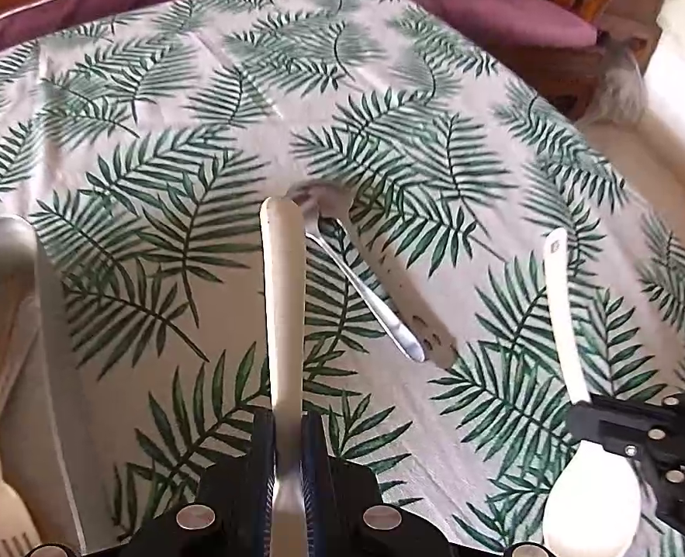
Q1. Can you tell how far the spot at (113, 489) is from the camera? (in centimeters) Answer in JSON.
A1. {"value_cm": 19.6}

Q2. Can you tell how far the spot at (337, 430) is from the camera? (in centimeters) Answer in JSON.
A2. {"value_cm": 23.3}

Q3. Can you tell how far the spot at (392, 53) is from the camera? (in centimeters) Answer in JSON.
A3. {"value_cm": 48.2}

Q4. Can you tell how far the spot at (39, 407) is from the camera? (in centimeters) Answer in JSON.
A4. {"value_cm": 21.2}

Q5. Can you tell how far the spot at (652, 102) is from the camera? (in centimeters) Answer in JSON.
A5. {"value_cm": 143.6}

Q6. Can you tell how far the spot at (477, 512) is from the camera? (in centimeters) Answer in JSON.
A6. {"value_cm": 21.5}

